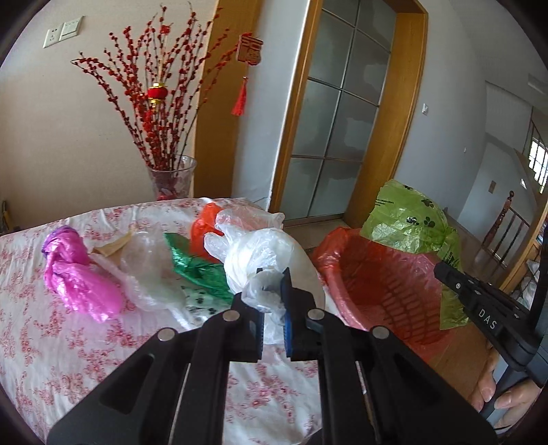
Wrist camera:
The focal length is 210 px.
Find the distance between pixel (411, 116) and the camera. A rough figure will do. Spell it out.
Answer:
One hundred thirteen centimetres
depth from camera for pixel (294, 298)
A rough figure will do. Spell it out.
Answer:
Nine centimetres
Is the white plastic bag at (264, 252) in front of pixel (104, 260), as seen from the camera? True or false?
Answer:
True
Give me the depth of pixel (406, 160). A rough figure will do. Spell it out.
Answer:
One hundred forty-three centimetres
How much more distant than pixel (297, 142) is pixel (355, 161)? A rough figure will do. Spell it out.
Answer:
Thirty-one centimetres
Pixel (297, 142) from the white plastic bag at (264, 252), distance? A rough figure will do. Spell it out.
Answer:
One hundred twenty-seven centimetres
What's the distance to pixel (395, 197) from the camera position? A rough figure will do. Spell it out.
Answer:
Twenty-two centimetres
